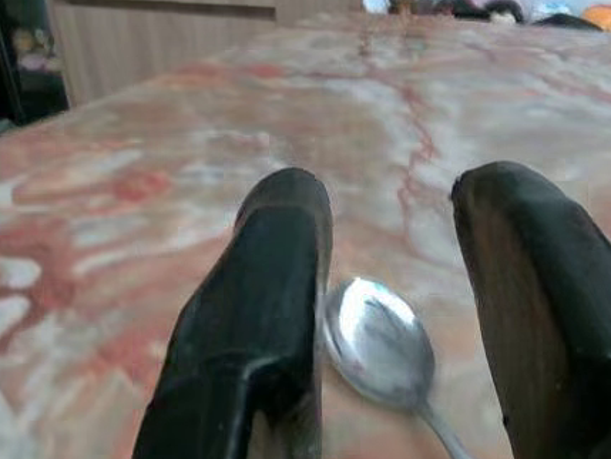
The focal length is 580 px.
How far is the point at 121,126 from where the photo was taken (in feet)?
1.557

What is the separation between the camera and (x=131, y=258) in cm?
30.4

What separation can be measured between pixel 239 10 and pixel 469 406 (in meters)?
0.917

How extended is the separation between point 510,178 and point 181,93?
50.4 centimetres

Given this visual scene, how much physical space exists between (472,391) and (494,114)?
1.051ft

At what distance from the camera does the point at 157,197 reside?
0.363 metres

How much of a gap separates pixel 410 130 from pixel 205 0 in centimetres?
70.0

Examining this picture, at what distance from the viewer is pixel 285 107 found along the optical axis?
508 mm

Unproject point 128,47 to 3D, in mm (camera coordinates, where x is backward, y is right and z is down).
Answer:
(-1152, -362, -371)

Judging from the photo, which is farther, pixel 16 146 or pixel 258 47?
pixel 258 47

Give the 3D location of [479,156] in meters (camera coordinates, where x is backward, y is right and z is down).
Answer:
(-0.408, 0.126, -0.053)

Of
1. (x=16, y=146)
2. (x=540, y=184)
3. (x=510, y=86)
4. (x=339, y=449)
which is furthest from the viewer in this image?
(x=510, y=86)

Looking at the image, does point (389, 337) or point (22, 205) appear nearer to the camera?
point (389, 337)

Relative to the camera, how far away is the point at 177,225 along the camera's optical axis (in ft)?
1.089

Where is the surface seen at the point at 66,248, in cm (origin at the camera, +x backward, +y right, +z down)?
(-31.4, -13.1, 1.1)

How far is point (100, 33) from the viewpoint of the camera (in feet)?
3.830

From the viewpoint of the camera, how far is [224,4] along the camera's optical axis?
998 millimetres

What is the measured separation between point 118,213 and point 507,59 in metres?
0.490

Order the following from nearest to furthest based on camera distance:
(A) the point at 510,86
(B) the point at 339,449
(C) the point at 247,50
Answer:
(B) the point at 339,449 < (A) the point at 510,86 < (C) the point at 247,50

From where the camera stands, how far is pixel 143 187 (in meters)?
0.376

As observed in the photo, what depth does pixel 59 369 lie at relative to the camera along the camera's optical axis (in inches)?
9.33

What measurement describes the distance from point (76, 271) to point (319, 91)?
0.319 m
